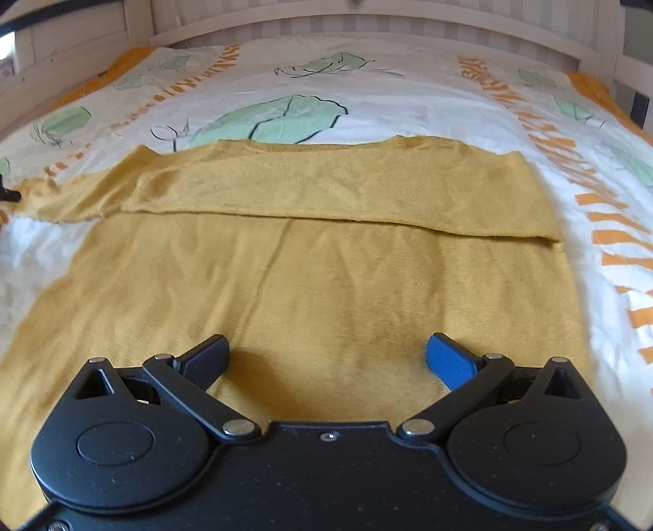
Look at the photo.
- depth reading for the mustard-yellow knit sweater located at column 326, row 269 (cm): 17.9
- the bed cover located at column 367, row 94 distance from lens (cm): 47.3
